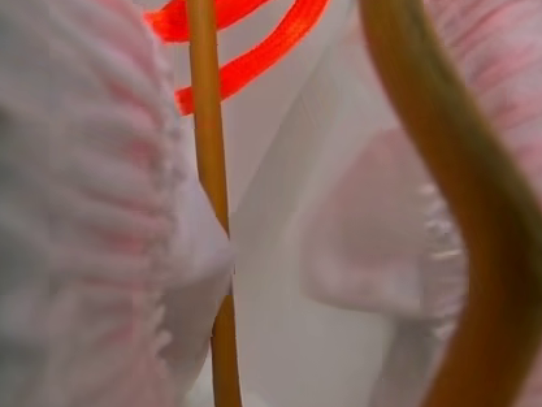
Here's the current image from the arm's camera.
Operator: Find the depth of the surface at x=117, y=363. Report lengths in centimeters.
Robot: 6.5 cm
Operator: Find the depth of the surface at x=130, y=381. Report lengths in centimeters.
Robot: 6.6 cm
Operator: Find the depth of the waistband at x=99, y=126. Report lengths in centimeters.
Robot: 7.2 cm
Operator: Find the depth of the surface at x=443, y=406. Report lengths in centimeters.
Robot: 9.0 cm
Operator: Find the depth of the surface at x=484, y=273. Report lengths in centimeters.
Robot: 9.1 cm
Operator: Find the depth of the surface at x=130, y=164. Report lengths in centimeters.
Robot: 7.6 cm
